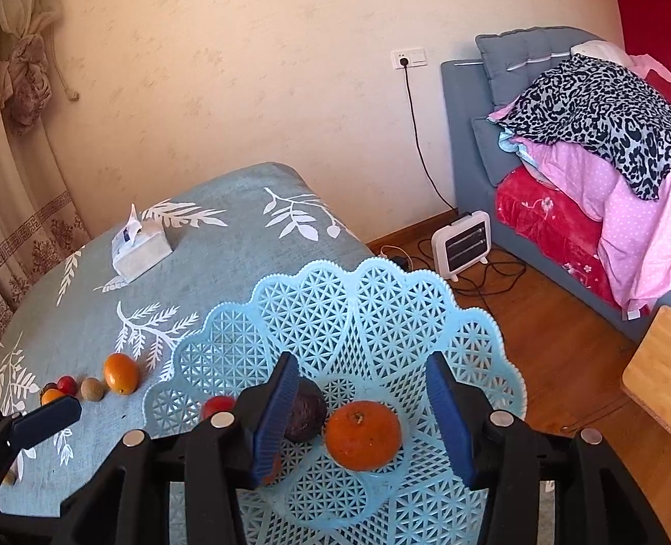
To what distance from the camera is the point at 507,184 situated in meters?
1.183

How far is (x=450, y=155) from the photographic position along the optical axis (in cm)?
145.6

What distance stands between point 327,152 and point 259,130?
0.306m

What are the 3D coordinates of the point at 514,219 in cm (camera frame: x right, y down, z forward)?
(75.5, -23.0, 116.9)

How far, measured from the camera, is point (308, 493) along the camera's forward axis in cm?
14.6

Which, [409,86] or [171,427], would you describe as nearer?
[171,427]

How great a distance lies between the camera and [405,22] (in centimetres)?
104.8

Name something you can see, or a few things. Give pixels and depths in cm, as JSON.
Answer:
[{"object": "orange", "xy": [363, 435], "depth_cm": 13.7}, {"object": "small heater", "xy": [462, 248], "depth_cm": 125.6}, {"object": "light blue lattice basket", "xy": [363, 299], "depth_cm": 20.9}]

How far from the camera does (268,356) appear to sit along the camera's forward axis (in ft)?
0.723

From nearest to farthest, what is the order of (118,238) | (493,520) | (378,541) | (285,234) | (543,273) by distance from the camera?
(493,520) < (378,541) < (285,234) < (118,238) < (543,273)

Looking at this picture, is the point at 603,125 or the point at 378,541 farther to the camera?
the point at 603,125

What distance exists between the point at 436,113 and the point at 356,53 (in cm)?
48.9

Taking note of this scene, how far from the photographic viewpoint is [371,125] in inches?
49.86

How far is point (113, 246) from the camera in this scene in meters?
0.440

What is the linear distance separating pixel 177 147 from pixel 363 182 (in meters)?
0.823

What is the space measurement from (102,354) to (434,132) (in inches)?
60.15

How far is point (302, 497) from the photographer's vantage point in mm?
145

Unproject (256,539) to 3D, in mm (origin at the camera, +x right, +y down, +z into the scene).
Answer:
(-47, 145, 121)
